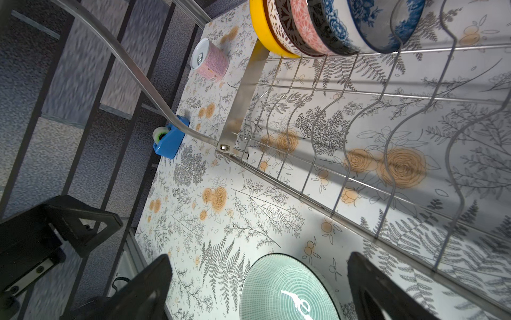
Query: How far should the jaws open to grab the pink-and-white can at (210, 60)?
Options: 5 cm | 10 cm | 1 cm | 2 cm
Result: 10 cm
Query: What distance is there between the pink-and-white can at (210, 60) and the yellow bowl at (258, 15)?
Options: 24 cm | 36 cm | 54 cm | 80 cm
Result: 24 cm
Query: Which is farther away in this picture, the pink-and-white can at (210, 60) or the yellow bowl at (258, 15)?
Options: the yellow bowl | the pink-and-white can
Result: the pink-and-white can
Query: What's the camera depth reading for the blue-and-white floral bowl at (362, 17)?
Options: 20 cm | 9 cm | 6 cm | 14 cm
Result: 20 cm
